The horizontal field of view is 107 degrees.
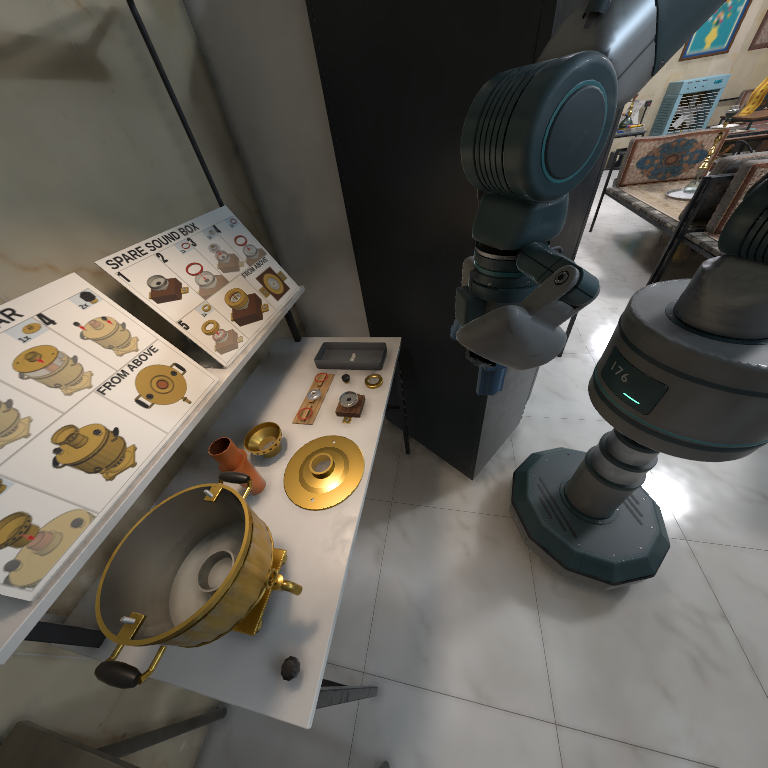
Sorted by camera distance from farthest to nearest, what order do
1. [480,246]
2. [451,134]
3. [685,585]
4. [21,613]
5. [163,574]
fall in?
[685,585] → [451,134] → [163,574] → [21,613] → [480,246]

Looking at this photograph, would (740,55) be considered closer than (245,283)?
No

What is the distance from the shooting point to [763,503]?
1.20 metres

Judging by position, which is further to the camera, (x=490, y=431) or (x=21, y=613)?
(x=490, y=431)

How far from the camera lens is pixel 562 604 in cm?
104.7

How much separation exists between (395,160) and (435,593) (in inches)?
57.58

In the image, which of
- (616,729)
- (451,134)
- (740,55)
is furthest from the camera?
(740,55)

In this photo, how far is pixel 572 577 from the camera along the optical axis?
1038mm

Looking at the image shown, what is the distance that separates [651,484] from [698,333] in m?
1.15

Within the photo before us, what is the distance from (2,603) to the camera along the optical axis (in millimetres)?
376

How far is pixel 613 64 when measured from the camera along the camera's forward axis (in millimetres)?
173

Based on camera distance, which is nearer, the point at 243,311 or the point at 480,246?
the point at 480,246

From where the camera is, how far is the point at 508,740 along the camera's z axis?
843 millimetres

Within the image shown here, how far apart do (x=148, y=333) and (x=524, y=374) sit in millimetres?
1245

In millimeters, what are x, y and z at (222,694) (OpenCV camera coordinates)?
(-253, 486, 446)

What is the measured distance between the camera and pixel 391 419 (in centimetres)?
169.1

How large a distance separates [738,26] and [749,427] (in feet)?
27.48

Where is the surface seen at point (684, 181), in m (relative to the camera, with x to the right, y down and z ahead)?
(3.124, -2.105, 2.963)

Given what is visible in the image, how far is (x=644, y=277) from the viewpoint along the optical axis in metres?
2.60

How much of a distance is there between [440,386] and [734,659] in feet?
4.12

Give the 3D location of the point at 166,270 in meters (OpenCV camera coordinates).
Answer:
(-0.497, -0.259, 0.651)

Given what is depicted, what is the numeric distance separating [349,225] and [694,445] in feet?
3.64

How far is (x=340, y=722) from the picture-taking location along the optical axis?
910 millimetres
